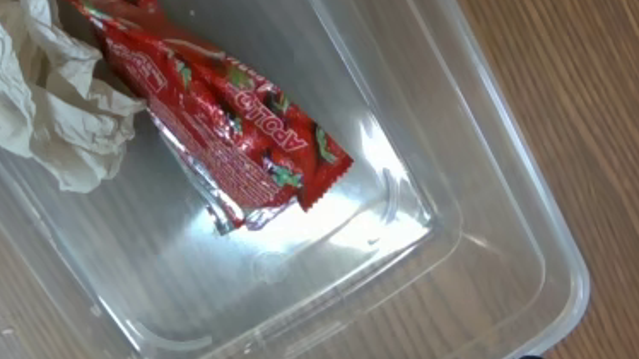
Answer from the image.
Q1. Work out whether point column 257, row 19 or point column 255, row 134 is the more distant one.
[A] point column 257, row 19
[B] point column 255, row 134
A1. [A]

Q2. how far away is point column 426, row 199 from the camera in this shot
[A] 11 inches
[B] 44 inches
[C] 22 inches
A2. [A]

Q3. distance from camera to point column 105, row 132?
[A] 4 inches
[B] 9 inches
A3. [B]

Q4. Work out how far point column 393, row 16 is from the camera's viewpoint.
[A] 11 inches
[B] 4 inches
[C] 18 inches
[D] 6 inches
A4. [A]

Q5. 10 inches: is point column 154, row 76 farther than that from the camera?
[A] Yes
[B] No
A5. [B]

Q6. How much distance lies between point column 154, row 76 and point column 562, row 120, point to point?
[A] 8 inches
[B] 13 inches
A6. [A]

